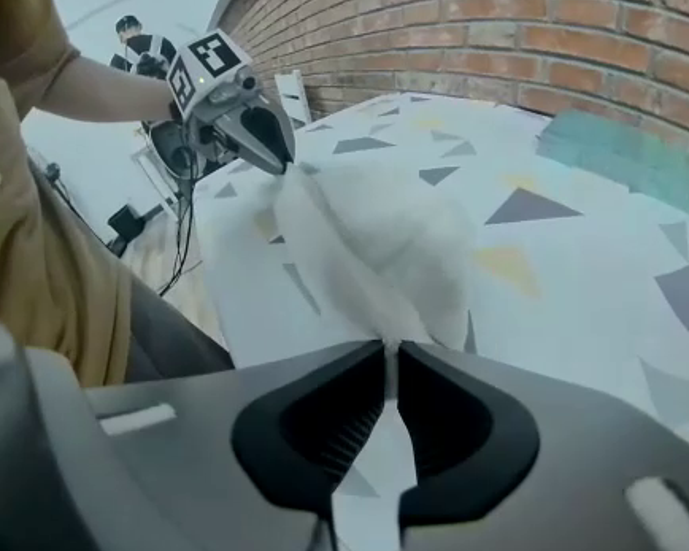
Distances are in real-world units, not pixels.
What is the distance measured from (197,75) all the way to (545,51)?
0.539 meters

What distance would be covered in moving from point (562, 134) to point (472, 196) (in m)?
0.181

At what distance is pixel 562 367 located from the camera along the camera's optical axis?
114 mm

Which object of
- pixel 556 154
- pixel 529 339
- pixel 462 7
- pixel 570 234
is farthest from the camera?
pixel 462 7

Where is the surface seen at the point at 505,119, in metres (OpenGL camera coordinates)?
(0.295, 0.286, -0.315)

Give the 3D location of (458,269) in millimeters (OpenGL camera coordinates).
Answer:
(94, 3, -185)

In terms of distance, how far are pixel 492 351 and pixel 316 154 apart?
407 millimetres

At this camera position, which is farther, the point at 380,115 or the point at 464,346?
the point at 380,115

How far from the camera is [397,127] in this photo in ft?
1.290

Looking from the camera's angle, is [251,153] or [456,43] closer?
[251,153]

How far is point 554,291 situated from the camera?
0.465 ft

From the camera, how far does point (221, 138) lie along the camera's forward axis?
0.261 meters

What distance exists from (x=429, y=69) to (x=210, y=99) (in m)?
0.513

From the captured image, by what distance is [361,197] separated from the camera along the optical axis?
283mm

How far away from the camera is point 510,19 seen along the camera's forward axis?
0.202 m

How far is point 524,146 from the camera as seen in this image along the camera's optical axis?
0.832ft

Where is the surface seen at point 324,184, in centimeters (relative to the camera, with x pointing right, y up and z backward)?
(-3.2, 12.8, -32.7)

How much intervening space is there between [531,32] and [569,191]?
1.094 ft

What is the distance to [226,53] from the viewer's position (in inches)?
8.06

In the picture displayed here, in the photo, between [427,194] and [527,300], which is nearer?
[527,300]

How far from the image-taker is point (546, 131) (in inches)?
8.30

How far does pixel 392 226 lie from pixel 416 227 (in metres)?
0.025

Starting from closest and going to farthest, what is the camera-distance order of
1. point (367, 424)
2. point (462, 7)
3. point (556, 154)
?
point (367, 424) < point (556, 154) < point (462, 7)
